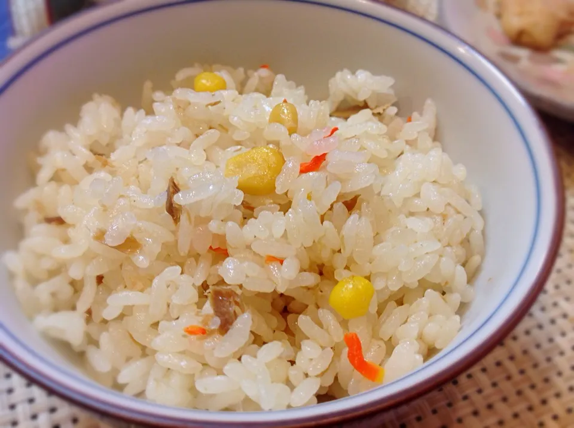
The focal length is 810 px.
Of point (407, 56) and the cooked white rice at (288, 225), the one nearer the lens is the cooked white rice at (288, 225).
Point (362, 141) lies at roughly 19 centimeters from the camera.
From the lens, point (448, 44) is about 19 centimeters away.
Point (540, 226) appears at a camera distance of 16 centimeters.
